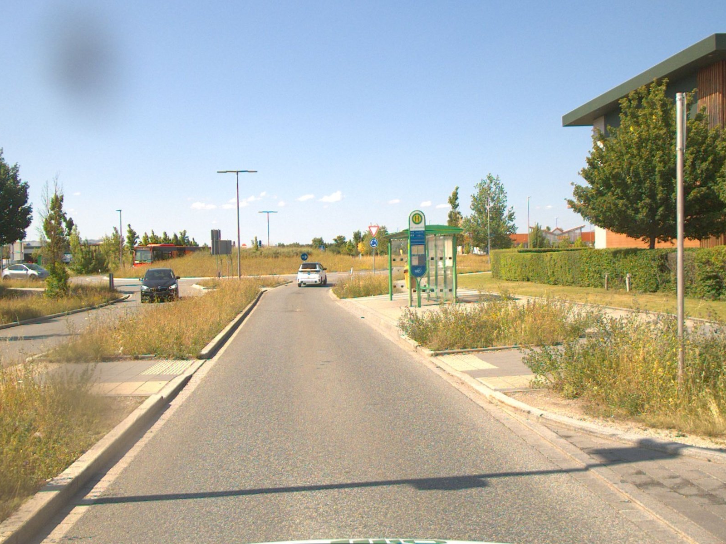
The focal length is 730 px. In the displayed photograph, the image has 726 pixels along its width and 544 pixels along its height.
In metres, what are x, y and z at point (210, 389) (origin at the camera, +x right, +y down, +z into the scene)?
(-1.93, 1.41, 9.22)

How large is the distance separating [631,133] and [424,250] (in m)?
8.47

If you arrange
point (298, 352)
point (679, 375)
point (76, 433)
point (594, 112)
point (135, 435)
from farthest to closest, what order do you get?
point (594, 112), point (298, 352), point (679, 375), point (135, 435), point (76, 433)

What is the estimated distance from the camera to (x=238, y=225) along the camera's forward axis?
4693cm

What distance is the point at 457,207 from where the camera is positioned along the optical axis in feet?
187

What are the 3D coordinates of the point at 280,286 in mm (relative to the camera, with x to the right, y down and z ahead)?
(-5267, 901, 46435)

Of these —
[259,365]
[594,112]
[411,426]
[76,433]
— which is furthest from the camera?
[594,112]

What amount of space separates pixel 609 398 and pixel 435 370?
3.58 metres

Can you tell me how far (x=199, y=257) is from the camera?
2539 inches

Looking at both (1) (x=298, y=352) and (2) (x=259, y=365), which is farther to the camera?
(1) (x=298, y=352)

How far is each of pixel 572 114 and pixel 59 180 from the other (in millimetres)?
28585

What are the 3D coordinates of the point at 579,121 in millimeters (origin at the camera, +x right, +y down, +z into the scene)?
(12807, -8500, 43631)

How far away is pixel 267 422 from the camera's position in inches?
288

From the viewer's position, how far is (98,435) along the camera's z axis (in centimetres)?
639

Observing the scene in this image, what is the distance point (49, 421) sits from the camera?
6410 mm

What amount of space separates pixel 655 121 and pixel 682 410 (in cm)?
1922

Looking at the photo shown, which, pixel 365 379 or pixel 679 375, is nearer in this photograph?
pixel 679 375

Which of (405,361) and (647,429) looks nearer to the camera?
(647,429)

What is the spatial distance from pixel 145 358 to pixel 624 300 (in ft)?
43.8

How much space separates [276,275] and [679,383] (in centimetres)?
5111

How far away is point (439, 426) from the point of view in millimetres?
7148

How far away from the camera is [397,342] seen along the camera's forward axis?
15.4m

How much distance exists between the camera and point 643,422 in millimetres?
6971
